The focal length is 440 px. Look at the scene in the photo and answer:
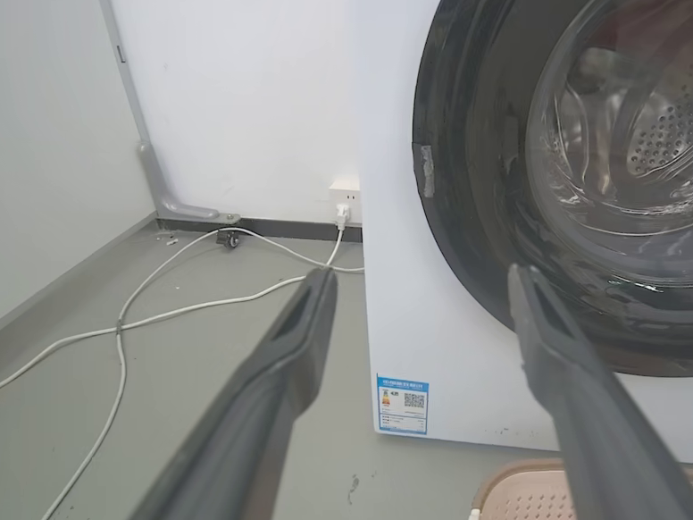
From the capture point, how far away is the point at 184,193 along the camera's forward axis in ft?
4.283

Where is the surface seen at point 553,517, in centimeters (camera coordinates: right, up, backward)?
(23.9, -30.4, -48.0)

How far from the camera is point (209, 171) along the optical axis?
4.073 feet

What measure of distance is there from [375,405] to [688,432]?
0.430 metres

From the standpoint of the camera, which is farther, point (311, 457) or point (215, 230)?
point (215, 230)

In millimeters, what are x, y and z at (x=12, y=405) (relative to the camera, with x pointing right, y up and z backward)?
(-577, -254, -869)

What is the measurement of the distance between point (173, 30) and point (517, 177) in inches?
37.47

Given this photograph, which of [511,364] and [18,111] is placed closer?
[511,364]

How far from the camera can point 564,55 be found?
34.0cm

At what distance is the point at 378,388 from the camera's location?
607 mm

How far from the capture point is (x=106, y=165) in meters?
1.128

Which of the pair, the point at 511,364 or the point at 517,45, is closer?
the point at 517,45

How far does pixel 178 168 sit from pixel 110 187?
173 millimetres

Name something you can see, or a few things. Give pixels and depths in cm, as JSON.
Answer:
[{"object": "laundry basket", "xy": [525, 509], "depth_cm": 47.8}]

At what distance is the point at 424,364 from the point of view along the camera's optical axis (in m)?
0.560

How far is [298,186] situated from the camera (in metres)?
1.198

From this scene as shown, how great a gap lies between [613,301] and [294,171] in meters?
0.907

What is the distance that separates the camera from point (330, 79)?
1008mm
